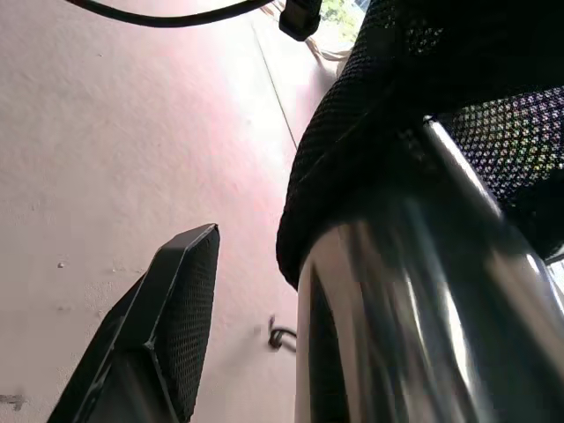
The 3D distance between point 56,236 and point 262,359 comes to 12.1 centimetres.
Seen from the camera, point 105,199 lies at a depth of 18.6 centimetres.
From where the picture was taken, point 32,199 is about 16.2 centimetres away.
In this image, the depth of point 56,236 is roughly 16.0 centimetres.
